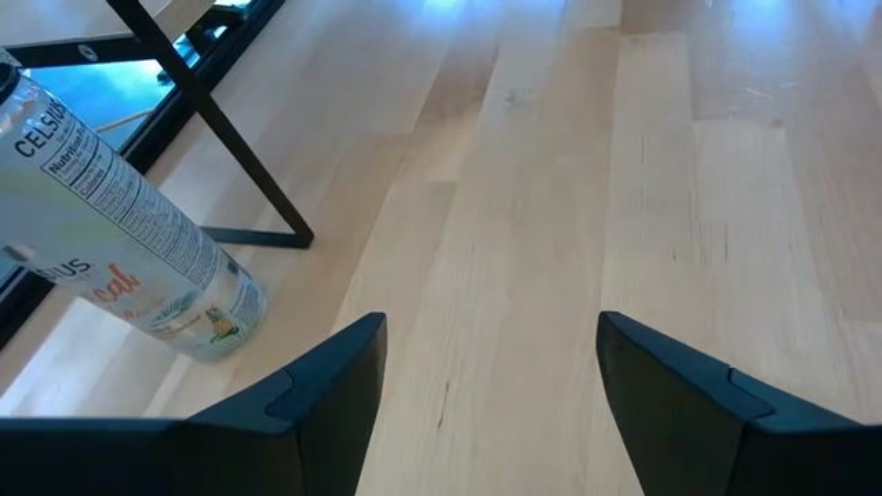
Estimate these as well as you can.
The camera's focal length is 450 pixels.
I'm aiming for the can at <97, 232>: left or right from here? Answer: left
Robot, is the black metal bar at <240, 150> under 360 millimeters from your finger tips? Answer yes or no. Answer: yes
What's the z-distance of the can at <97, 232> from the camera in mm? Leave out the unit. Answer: 173
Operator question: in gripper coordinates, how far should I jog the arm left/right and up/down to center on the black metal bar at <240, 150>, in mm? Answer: left by 114, up by 27
